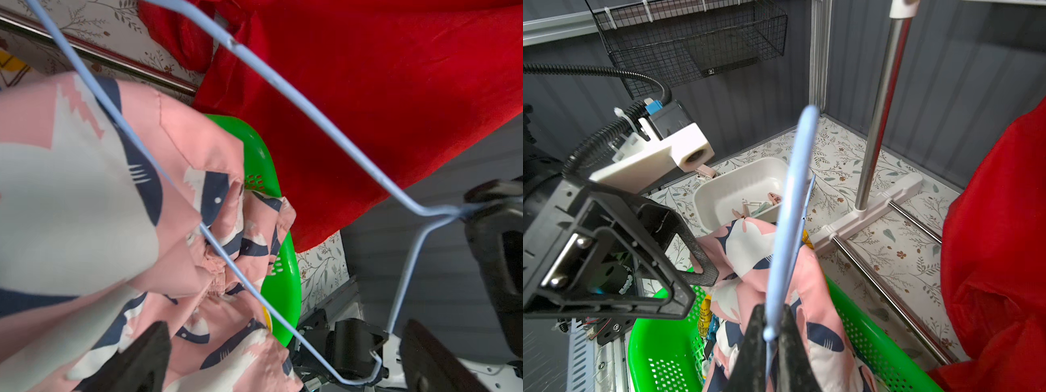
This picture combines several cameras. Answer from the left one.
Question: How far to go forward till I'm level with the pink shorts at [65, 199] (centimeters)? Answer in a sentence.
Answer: In the pointing direction, the distance still to close between the jaws and the pink shorts at [65, 199] is 2.1 centimeters.

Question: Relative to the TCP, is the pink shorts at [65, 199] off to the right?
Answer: no

